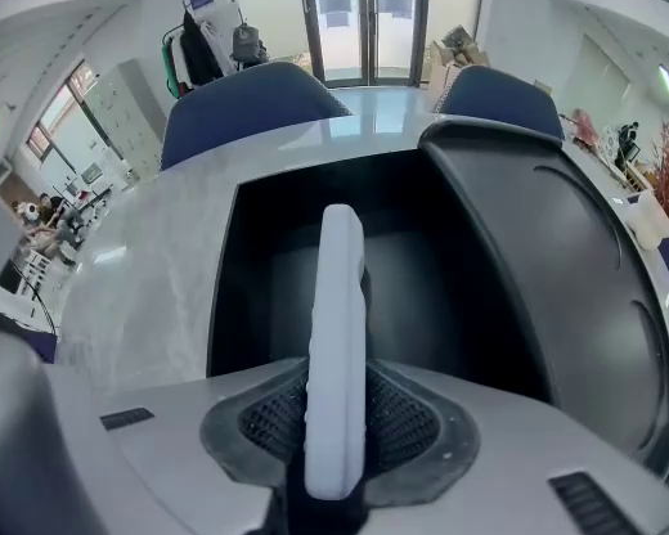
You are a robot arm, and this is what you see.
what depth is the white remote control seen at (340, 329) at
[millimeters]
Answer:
The distance between the lens and the white remote control seen at (340, 329) is 89 mm.
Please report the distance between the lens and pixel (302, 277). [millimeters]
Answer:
From the lens, pixel (302, 277) is about 143 mm away.
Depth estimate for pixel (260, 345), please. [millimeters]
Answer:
The distance from the camera to pixel (260, 345) is 115 mm.
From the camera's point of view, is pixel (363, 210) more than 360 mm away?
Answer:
No
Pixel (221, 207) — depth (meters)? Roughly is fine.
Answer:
The z-distance from the camera to pixel (221, 207) is 0.21 m.
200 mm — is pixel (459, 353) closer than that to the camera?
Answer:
Yes
